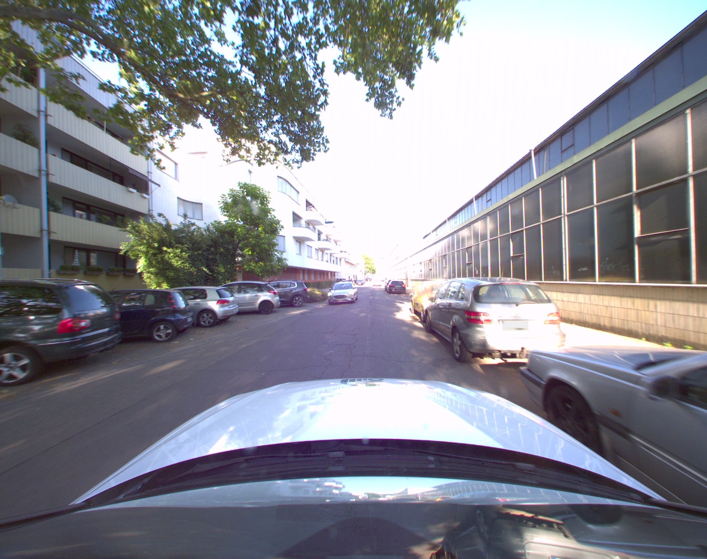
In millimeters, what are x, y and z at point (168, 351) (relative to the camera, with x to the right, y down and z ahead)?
(-4781, 1825, 6672)

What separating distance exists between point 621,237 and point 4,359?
12158 mm

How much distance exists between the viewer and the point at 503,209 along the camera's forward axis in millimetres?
11000

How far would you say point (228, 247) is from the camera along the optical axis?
18189 mm

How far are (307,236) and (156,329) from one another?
22.9 m

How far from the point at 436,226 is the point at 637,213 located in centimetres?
3956

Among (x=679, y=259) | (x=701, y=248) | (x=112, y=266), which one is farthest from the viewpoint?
(x=112, y=266)

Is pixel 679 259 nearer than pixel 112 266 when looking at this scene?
Yes

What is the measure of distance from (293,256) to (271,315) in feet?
52.9

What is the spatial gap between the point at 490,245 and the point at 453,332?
897 cm

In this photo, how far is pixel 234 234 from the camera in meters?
18.5

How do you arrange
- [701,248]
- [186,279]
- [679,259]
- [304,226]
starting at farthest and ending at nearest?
[304,226] > [186,279] > [679,259] > [701,248]

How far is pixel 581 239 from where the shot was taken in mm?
7146

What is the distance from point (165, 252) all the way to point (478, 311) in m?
15.6

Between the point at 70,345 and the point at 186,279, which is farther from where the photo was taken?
the point at 186,279

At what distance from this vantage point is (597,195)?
21.7 feet

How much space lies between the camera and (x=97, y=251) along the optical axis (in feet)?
55.9

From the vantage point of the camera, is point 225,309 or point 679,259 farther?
point 225,309

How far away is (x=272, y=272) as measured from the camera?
2093 centimetres

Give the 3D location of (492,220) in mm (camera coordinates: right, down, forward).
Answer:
(6205, -2631, 12223)

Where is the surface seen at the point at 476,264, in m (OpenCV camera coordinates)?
(6.36, -0.72, 14.19)

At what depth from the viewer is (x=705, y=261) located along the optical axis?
4496mm

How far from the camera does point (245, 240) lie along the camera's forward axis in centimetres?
1969
